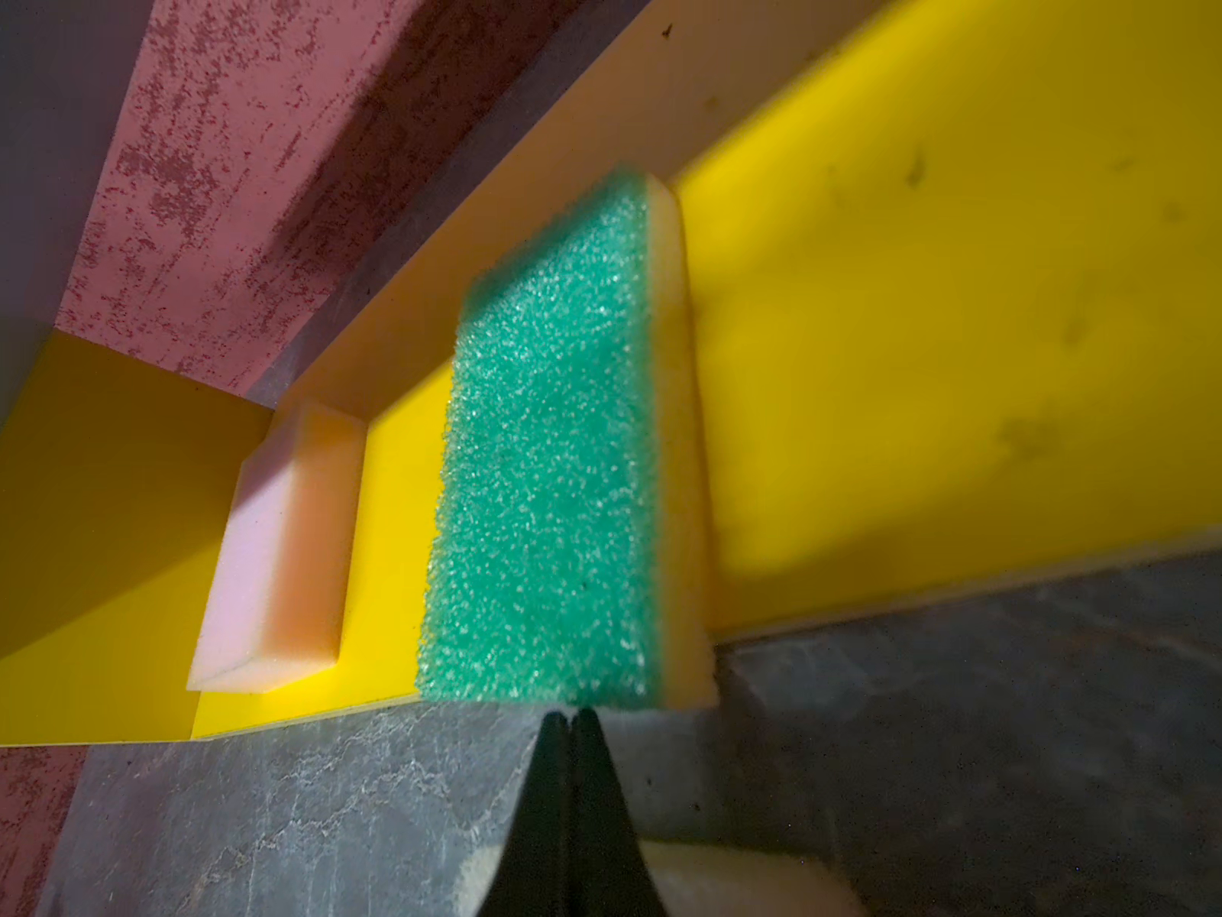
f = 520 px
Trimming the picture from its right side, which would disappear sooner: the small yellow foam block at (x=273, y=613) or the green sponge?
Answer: the green sponge
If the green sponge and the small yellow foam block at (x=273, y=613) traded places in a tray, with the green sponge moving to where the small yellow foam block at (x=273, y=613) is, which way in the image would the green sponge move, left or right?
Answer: left
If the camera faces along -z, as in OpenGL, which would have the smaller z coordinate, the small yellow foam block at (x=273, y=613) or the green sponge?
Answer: the small yellow foam block
